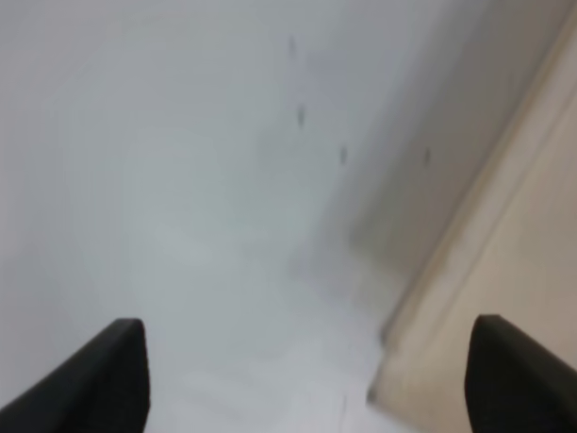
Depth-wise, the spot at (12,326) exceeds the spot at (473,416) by 0.156 m.
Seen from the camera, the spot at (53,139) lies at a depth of 0.242 m.
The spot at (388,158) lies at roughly 0.240 m from the camera.
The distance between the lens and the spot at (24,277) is 0.265 m.
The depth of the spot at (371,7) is 0.216 m.
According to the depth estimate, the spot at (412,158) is 0.238 m from the camera.
